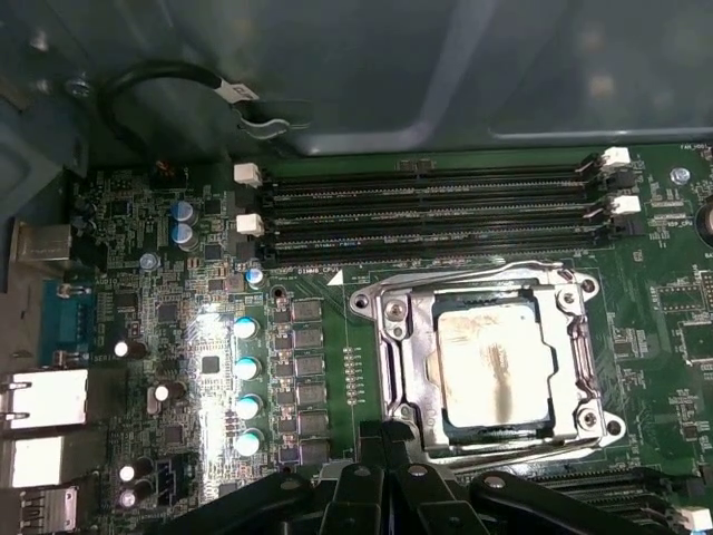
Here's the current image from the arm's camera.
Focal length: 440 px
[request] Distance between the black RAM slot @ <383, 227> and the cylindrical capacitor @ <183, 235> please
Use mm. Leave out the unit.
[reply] 78
